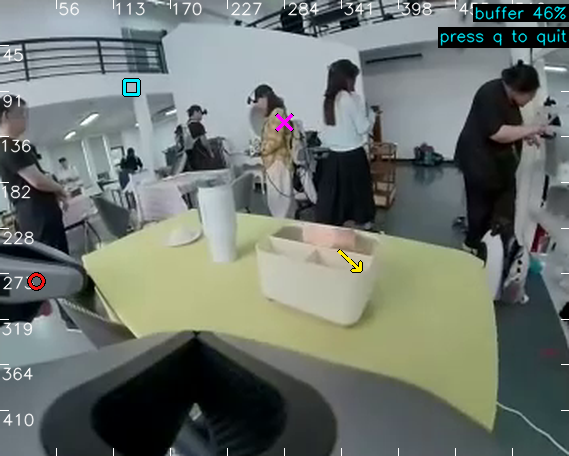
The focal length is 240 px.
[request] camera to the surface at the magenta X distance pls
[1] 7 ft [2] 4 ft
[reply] 1
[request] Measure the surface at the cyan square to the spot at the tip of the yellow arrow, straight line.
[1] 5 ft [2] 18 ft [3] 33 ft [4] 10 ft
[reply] 2
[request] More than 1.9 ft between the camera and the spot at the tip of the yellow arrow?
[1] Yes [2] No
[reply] 2
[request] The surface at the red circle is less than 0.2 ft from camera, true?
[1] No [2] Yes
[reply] 1
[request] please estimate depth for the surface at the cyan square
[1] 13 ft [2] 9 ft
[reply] 1
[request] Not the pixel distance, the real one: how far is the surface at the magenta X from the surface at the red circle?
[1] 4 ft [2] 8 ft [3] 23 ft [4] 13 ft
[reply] 2
